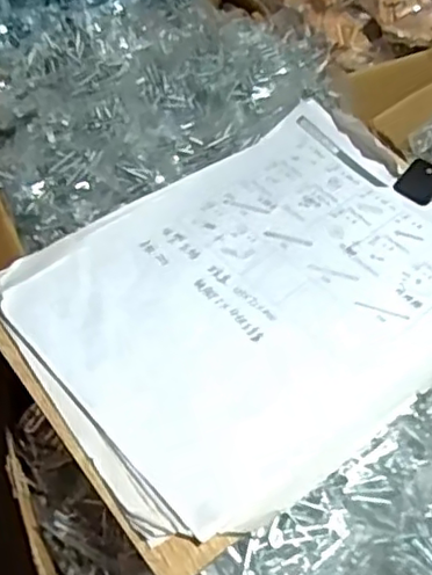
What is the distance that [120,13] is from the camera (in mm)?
662

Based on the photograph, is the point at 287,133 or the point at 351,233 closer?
the point at 351,233

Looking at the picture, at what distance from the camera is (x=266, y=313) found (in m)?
0.46

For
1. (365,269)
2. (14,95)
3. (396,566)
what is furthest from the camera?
(14,95)

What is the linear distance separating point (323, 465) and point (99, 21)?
461 millimetres

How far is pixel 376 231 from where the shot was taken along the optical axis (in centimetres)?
49.7

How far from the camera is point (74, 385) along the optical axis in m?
0.42

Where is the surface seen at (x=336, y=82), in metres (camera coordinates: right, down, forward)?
(0.110, -0.189, 0.649)

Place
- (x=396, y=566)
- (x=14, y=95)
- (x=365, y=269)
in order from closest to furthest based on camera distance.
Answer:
(x=396, y=566) < (x=365, y=269) < (x=14, y=95)

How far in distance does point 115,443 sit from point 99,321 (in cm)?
8.4

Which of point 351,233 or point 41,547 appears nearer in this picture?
point 41,547

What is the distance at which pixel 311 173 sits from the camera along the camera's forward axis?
53.3 cm

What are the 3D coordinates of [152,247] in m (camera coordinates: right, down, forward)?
(-0.043, -0.028, 0.487)

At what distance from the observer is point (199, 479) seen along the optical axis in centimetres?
38.4

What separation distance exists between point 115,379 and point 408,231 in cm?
22.7

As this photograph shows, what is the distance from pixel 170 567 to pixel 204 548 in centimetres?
1.9

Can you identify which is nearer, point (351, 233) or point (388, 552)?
point (388, 552)

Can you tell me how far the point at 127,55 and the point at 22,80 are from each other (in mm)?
96

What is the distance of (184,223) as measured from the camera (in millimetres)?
500

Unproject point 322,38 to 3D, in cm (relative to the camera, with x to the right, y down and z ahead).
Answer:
(10.2, -24.0, 67.7)

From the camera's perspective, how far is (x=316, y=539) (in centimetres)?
40.8

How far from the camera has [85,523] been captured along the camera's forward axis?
432 mm

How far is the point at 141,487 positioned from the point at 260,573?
0.08 m
